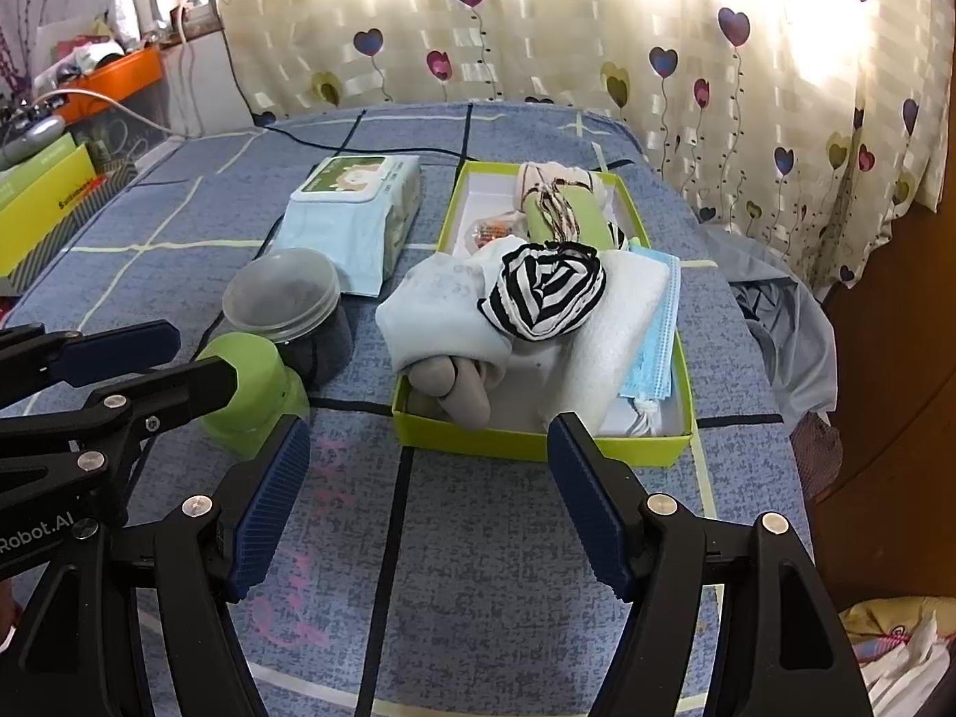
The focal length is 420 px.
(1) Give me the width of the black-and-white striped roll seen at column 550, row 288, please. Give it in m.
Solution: approx. 0.051 meters
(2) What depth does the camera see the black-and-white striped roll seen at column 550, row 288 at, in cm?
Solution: approx. 20.0 centimeters
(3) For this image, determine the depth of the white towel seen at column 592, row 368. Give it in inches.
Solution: approx. 7.5 inches
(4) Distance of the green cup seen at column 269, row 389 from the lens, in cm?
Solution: approx. 18.2 centimeters
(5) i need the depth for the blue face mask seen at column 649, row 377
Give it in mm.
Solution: approx. 205 millimeters
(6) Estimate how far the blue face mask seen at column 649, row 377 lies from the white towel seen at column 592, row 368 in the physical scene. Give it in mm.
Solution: approx. 45 millimeters
